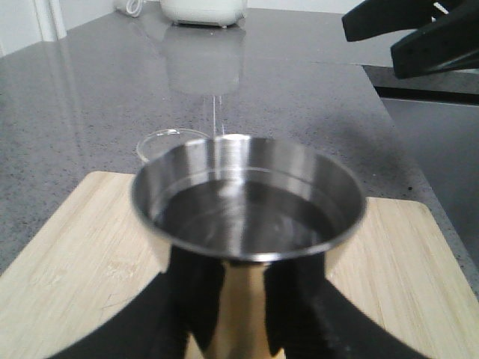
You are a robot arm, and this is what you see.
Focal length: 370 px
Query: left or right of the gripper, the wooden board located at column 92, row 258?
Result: left
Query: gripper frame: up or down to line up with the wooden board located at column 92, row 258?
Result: Down.
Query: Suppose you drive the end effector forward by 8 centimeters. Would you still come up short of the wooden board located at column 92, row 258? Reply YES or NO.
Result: YES.
